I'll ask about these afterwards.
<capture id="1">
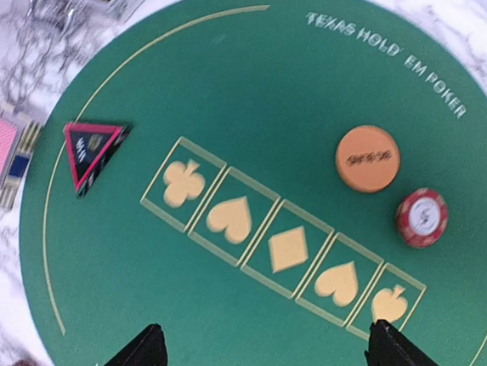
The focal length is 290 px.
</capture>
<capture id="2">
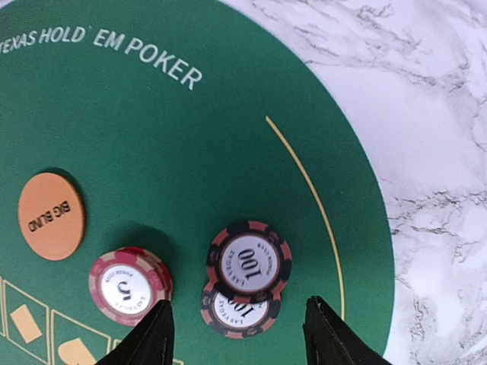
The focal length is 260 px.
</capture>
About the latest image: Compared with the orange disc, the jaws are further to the right in the image.
